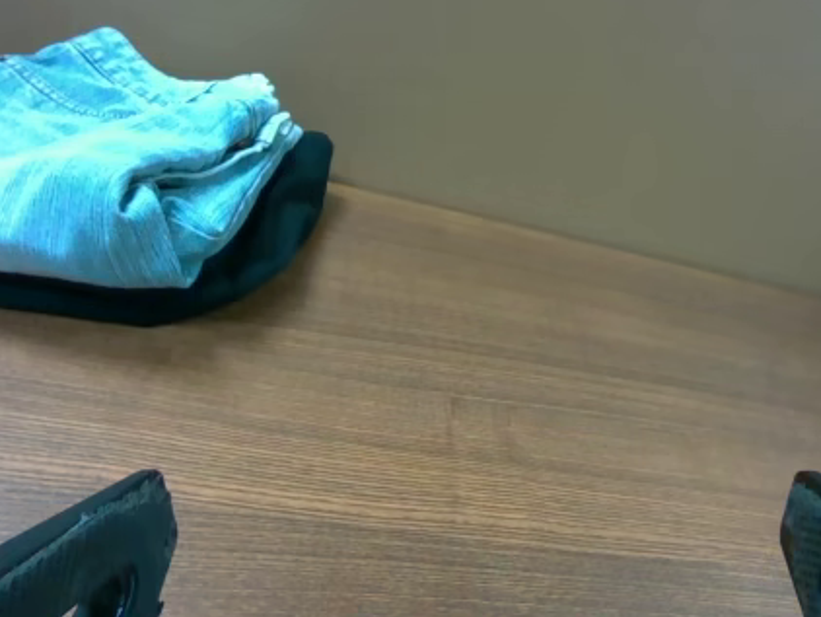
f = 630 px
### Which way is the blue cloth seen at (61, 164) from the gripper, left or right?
left

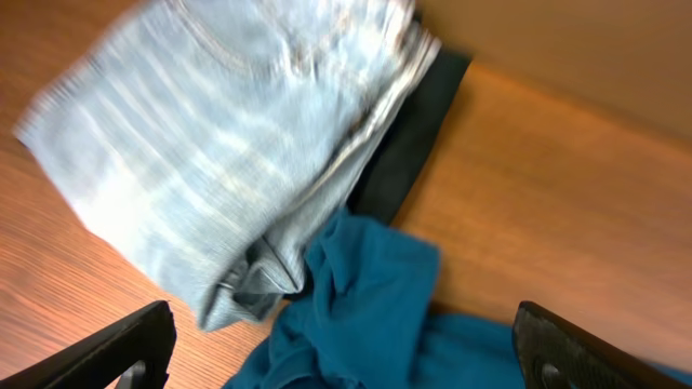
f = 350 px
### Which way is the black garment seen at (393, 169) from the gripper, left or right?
right

